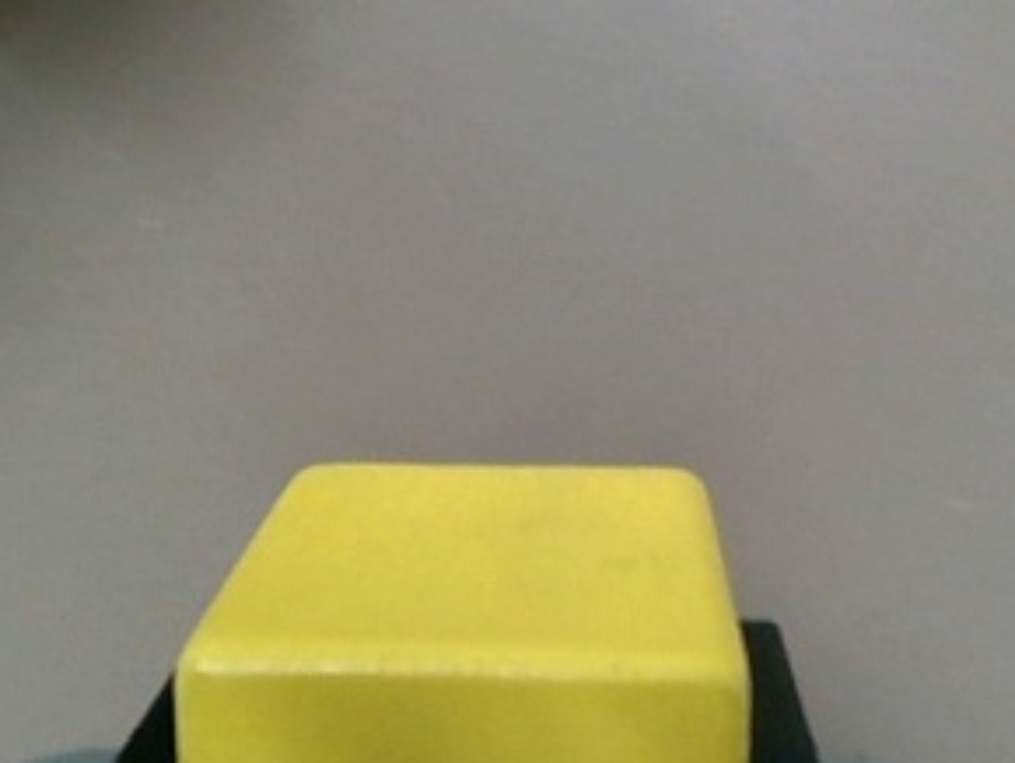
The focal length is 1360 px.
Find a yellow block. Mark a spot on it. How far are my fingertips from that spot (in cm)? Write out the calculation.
Where the fingertips would meet: pixel (500, 694), depth ≈ 16.4 cm
Yellow block: pixel (467, 687), depth ≈ 11.2 cm
Forward = object depth - fingertip depth = 11.2 - 16.4 = -5.2 cm
Right of the fingertips ≈ 0.1 cm
Down from the fingertips ≈ -1.9 cm
Total distance = √(forward² + right² + down²) = √((-5.2)² + 0.1² + (-1.9)²) = 5.5 cm
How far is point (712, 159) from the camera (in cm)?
41.7
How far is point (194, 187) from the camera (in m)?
0.43
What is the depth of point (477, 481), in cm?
15.3
